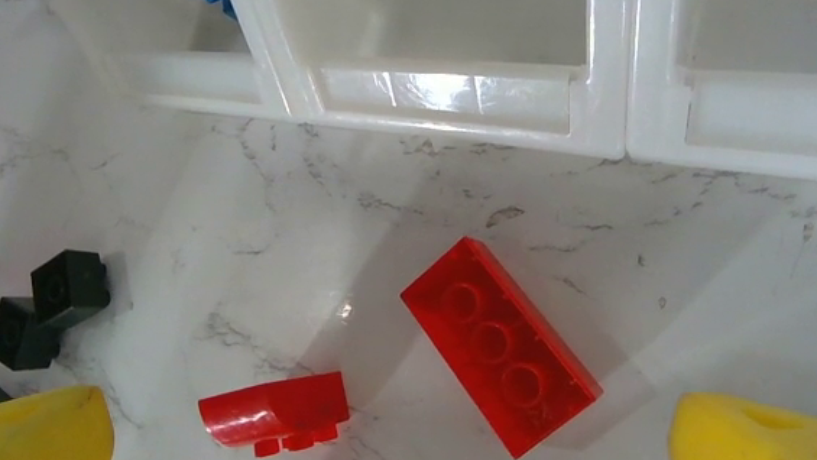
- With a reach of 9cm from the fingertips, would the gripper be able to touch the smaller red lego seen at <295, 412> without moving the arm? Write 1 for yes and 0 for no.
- 0
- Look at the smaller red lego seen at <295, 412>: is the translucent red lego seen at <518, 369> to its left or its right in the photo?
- Right.
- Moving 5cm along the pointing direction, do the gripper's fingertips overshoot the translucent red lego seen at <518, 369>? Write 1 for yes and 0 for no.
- 0
